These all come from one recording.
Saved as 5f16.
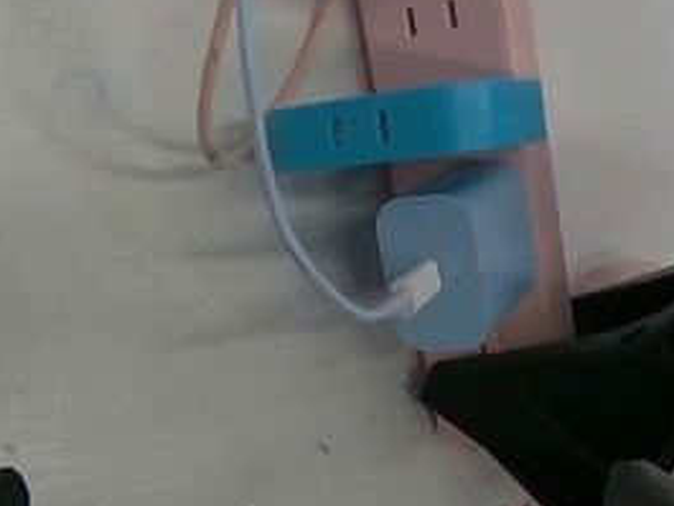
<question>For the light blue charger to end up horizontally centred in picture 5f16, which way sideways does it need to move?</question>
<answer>Left</answer>
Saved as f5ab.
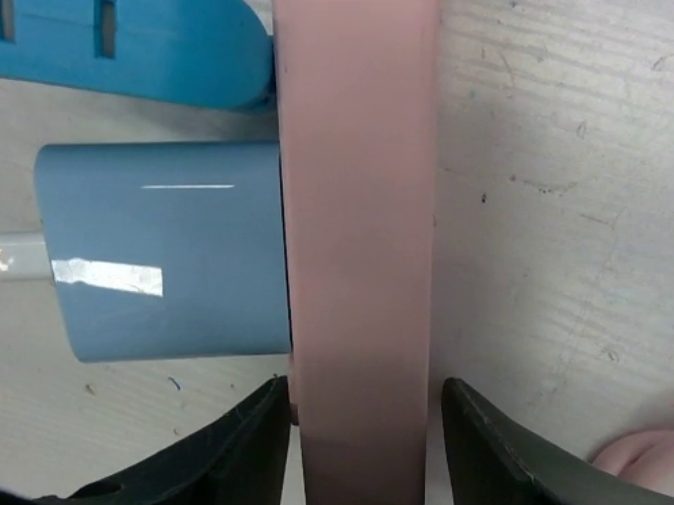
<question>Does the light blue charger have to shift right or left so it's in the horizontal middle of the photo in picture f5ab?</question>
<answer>Right</answer>
